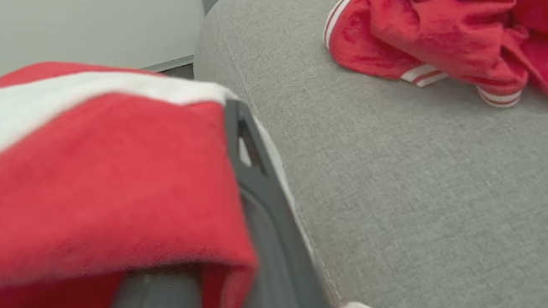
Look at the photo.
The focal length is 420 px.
Prompt: Let me know the depth of point (415, 100). Use inches. Answer in a sentence.
Response: Point (415, 100) sits about 11.9 inches away.

Prompt: From the camera, how far is point (464, 87)? Use inches. Tell me briefly.
Response: 12.0 inches, roughly.

Prompt: how far apart point (415, 100) and point (464, 87)
Use inches. Answer in a sentence.
Response: That's roughly 1.4 inches.

Prompt: Of the two, point (309, 95) and point (334, 239), which one is farther back? Answer in a sentence.
Response: Point (309, 95) is further away.

